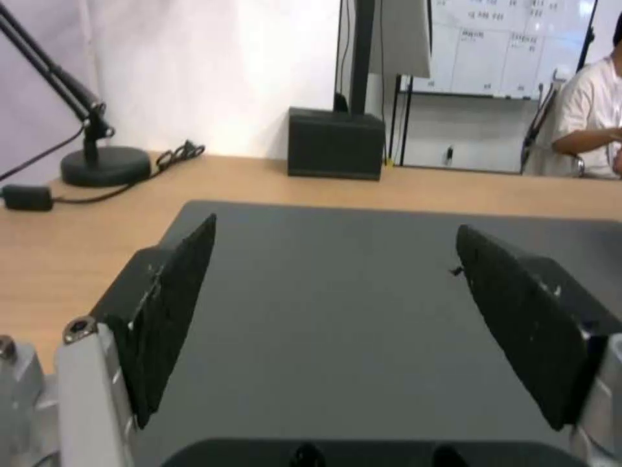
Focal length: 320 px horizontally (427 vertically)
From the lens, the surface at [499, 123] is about 118.8 in away.
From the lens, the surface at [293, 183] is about 25.7 in away.
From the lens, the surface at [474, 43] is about 103.5 in away.
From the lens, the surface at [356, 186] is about 25.8 in away.
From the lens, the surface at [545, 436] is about 9.3 in away.
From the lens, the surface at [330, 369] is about 10.9 in away.
